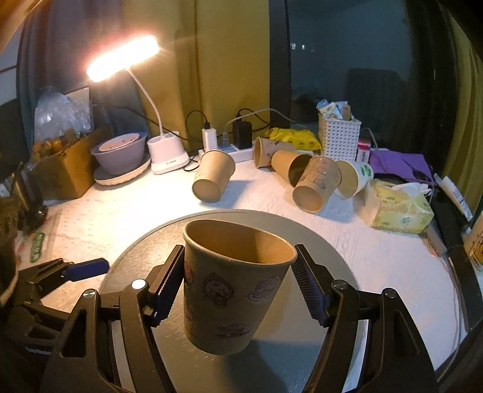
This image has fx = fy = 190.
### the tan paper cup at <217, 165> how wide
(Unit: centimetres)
5.8 cm.

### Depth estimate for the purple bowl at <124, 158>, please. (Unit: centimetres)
38.7 cm.

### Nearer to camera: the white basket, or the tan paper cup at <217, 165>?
The tan paper cup.

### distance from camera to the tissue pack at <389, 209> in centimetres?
21.1 cm.

